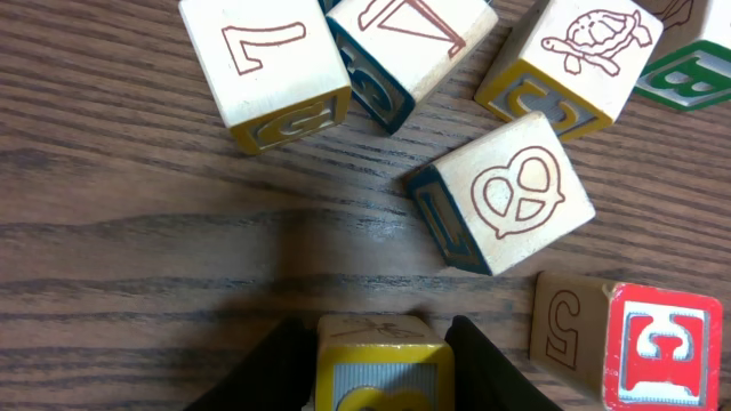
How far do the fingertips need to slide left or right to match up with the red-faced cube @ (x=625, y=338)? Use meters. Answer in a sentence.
To line the gripper up with the red-faced cube @ (x=625, y=338), it needs to move 0.061 meters to the right.

